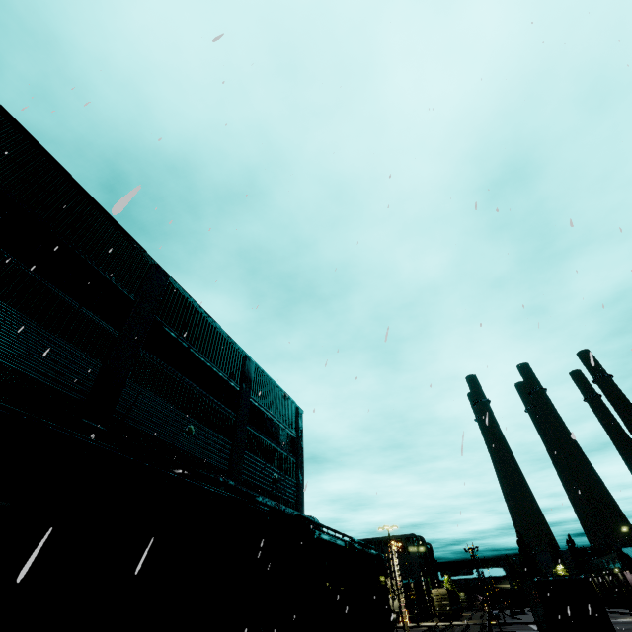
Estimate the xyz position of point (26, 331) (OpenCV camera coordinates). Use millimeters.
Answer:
(-8305, 439, 9055)

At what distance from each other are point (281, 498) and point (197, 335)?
1156 cm

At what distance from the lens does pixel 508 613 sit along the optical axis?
65875 mm

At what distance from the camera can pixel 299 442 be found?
78.6 feet

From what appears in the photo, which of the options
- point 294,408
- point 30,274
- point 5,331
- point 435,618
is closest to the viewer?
point 5,331

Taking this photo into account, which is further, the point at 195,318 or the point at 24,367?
the point at 195,318

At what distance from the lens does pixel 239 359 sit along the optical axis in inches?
771

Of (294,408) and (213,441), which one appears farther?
(294,408)

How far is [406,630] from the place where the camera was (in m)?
35.7

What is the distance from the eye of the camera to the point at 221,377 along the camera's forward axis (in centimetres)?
1744

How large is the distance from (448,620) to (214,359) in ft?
227

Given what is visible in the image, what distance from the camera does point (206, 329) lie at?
56.7 ft

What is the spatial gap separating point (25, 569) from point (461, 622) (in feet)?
233

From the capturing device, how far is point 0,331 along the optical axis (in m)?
8.48

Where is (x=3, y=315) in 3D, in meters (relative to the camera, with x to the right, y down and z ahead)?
(-8.55, -0.01, 8.65)

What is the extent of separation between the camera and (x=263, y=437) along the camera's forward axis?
64.3 feet

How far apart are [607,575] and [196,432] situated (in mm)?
92691

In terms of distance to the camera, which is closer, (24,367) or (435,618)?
(24,367)

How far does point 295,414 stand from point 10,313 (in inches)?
771

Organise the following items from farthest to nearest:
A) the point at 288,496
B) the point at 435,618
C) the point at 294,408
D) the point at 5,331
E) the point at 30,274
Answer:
the point at 435,618 → the point at 294,408 → the point at 288,496 → the point at 30,274 → the point at 5,331

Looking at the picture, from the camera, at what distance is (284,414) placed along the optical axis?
23453 mm

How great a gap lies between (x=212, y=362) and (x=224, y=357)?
123 cm

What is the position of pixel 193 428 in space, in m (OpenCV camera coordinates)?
(-5.38, 4.90, 13.82)
